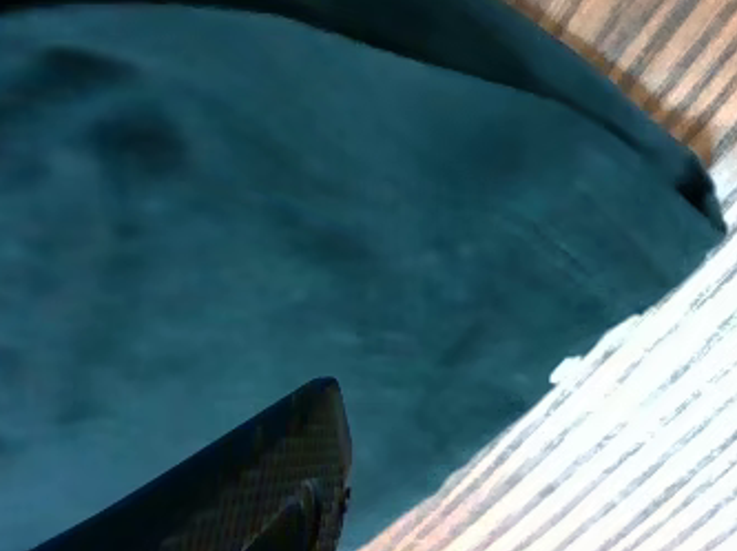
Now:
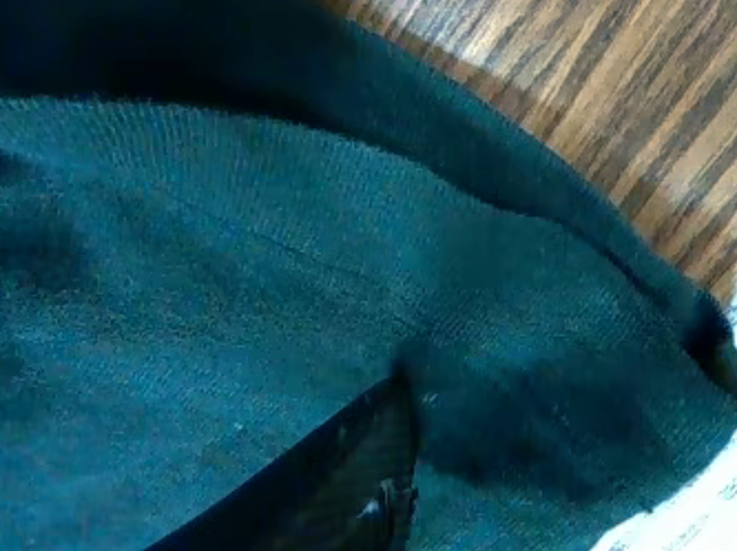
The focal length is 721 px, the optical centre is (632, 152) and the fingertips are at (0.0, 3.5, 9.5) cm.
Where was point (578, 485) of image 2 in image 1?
[587, 298]
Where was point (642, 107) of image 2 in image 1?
[632, 10]
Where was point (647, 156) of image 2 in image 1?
[635, 47]
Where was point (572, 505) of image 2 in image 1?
[582, 314]
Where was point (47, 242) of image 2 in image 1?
[155, 133]
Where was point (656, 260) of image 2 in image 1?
[650, 125]
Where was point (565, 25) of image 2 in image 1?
out of view
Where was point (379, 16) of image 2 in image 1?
out of view
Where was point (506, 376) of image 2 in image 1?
[521, 225]
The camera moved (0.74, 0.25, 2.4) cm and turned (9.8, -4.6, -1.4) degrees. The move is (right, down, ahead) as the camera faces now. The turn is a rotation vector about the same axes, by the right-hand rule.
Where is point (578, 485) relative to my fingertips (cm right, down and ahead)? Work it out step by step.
Same point in image 1: (587, 298)
Lens distortion: small
With the camera's turn undone = (587, 298) rotated by (-9.8, 4.6, 1.4) degrees = (639, 431)
Shift in x = 639 - 578 = 61 px
Pixels from centre = 639 - 632 = 7 px
Depth = (focal length * move right - pixels from centre * move ahead) / shift = (721 * 0.74 - 7 * 2.4) / 61 = (533.54 - 16.8) / 61 = 516.74 / 61 = 8.5 cm
Right of the camera = (x - centre x) * depth / focal length = (578 - 632) * 8.5 / 721 = -0.6 cm
Down from the camera = (y - centre y) * depth / focal length = (485 - 152) * 8.5 / 721 = 3.9 cm
From the fingertips = (right, down, depth) - fingertips = (-0.6, 3.9, 8.5) - (0.0, 3.5, 9.5) = (-0.6, 0.4, -1.0) cm
If I closed now, would that point be between the fingertips? yes
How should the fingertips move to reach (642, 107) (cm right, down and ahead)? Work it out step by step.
Same point in image 1: (632, 10)
Lens distortion: small
With the camera's turn undone = (632, 10) rotated by (-9.8, 4.6, 1.4) degrees = (692, 136)
Shift in x = 692 - 642 = 50 px
Pixels from centre = 692 - 632 = 60 px
Depth = (focal length * move right - pixels from centre * move ahead) / shift = (721 * 0.74 - 60 * 2.4) / 50 = (533.54 - 144) / 50 = 389.54 / 50 = 7.8 cm
Right of the camera = (x - centre x) * depth / focal length = (642 - 632) * 7.8 / 721 = 0.1 cm
Down from the camera = (y - centre y) * depth / focal length = (107 - 152) * 7.8 / 721 = -0.5 cm
From the fingertips = (right, down, depth) - fingertips = (0.1, -0.5, 7.8) - (0.0, 3.5, 9.5) = (0.1, -4.0, -1.7) cm
If I closed now, would that point be between the fingertips? no
